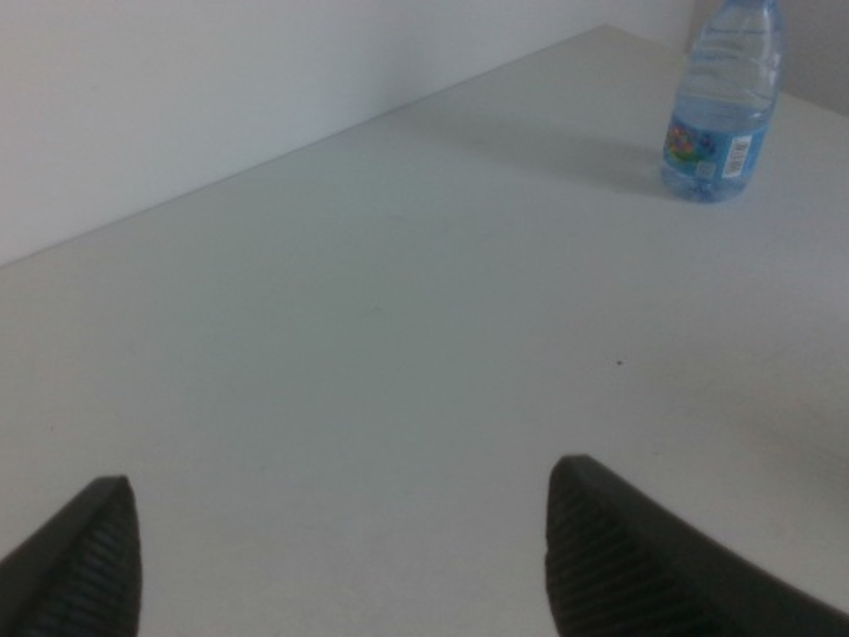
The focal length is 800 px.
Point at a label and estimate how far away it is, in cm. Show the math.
Location: (710, 156)
Opposite edges: (710, 179), (715, 133)
Size in the image = √((715 − 710)² + (179 − 133)²) = 46 px
Physical size ≈ 3.3 cm
Distance from the camera = focal length × physical size ÷ size in the image = 800 × 3.3 ÷ 46 = 57.4 cm
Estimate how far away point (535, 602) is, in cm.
37.1
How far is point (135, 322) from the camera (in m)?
0.553
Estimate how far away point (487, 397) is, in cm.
47.2
